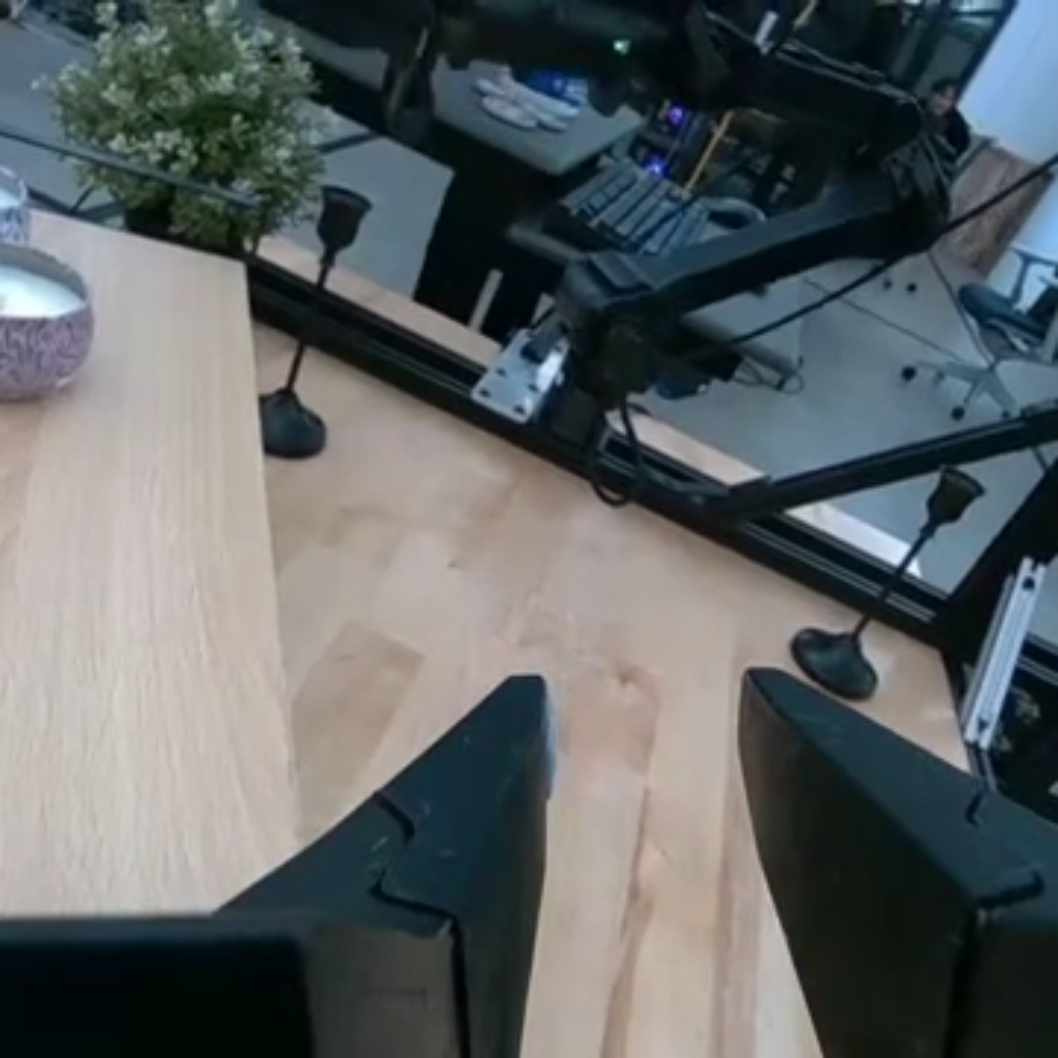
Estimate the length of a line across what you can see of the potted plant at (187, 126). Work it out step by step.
Physical span ~ 16.2 cm
Edges: (63, 126), (321, 126)
Span in the image = 321 - 63 = 258 px
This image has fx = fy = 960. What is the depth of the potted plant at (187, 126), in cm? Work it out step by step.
Depth = focal length * physical span / span in the image = 960 * 16.2 / 258 = 60.3 cm
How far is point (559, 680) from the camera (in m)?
0.56
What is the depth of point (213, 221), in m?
0.63
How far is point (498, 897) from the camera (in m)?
0.07
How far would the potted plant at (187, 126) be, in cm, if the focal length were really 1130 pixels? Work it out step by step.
Depth = focal length * physical span / span in the image = 1130 * 16.2 / 258 = 71.0 cm
